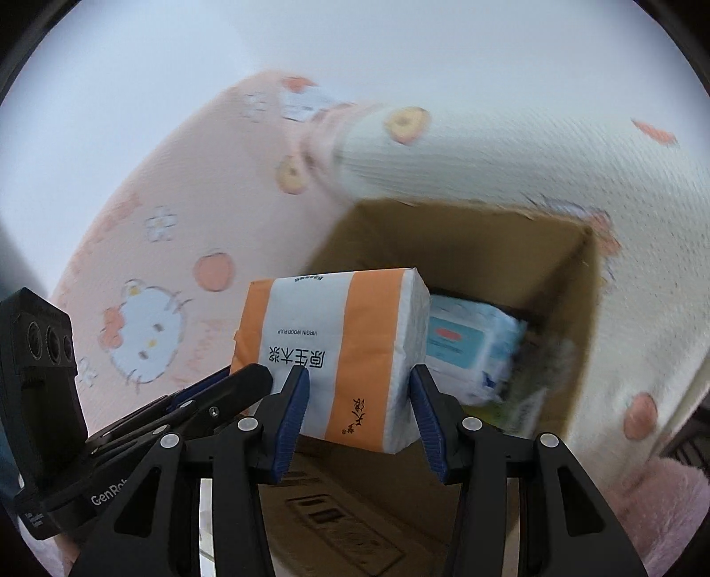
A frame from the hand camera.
Looking at pixel (259, 421) and pixel (204, 129), what sits nearer the lens is pixel (259, 421).
Looking at pixel (199, 358) and pixel (352, 226), what sits nearer the lens is pixel (352, 226).
Looking at pixel (257, 424) and pixel (467, 199), what sits nearer the lens is pixel (257, 424).
Pixel (366, 288) is at a depth of 131 millimetres.
Straight-line distance, pixel (352, 226) to pixel (366, 288): 190 millimetres.
The direct distance between pixel (204, 129) and pixel (199, 358) works out to 395 millimetres.
